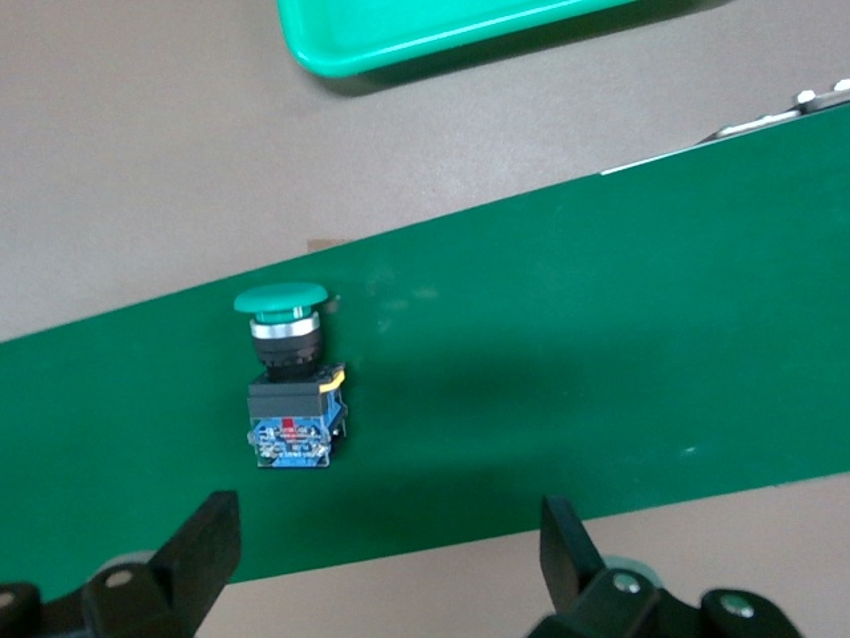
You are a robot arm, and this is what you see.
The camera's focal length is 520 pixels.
Prompt: How deep is the green-capped button relative to the fingertips, in the gripper's pointing direction, in metres?
Response: 0.061m

Prompt: How deep is the green tray seen at 340,39 relative to the fingertips, in the gripper's pointing direction, in metres?
Response: 0.150m

Prompt: wrist cam says up or down from the gripper's centerline for the green tray seen at 340,39?
Response: up

Prompt: Would the jaws have to travel up or down in the wrist-cam image to be aimed directly at the green-capped button?
Response: up

